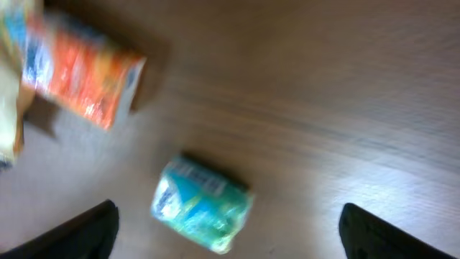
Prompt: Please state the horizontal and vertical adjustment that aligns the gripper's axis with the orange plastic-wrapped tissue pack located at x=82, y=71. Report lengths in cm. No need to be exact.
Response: left by 10 / up by 4

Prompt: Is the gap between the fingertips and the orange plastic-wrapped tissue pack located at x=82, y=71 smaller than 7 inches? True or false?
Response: True.

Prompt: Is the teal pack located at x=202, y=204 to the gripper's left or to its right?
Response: left

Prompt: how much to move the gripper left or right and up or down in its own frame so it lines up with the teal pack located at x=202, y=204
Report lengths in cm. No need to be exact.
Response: left by 2 / down by 5

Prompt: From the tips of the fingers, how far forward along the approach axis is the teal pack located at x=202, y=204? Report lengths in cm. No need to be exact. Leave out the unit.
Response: 6

